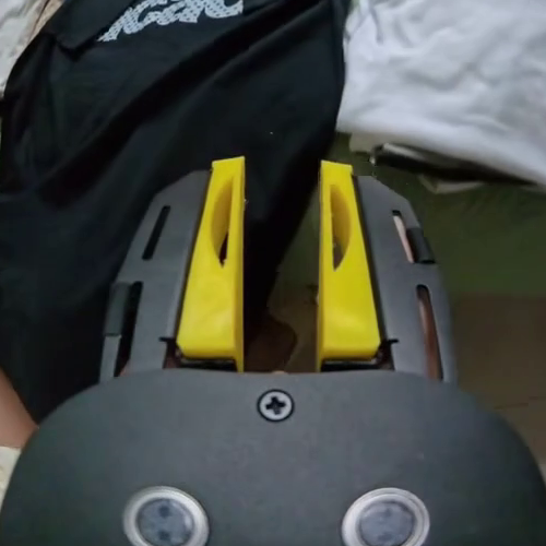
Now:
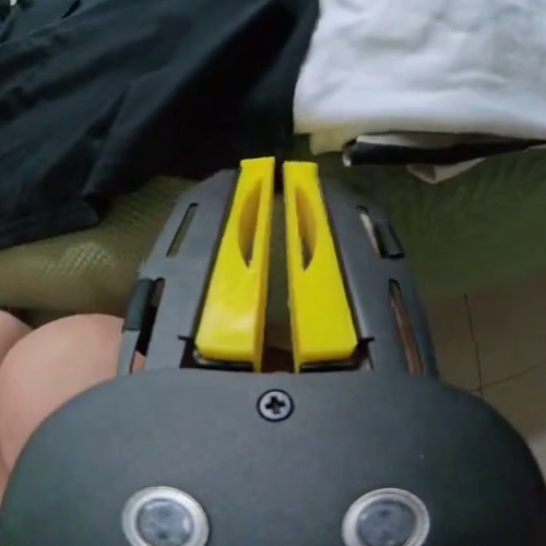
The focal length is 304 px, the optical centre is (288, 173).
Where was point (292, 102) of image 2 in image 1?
[338, 106]
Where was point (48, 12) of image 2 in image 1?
out of view
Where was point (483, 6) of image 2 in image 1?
[508, 65]
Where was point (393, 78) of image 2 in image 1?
[422, 107]
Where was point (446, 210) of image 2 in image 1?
[443, 219]
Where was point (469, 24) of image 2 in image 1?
[491, 78]
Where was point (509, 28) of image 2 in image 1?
[525, 88]
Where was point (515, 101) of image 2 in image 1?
[512, 145]
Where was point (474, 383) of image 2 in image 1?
hidden
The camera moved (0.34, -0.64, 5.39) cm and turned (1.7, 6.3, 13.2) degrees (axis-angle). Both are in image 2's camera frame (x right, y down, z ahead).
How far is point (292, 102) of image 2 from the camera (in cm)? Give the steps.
In image 1: (338, 106)
Lens distortion: small
Without the rotation = (338, 106) rotated by (-1.7, -6.3, -13.2) degrees = (289, 110)
Disparity in y = 110 - 102 = 8 px, too small to triangulate
Depth by eye: about 17.7 cm
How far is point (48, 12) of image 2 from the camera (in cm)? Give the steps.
In image 1: out of view, so can't triangulate
Depth by eye: about 37.2 cm
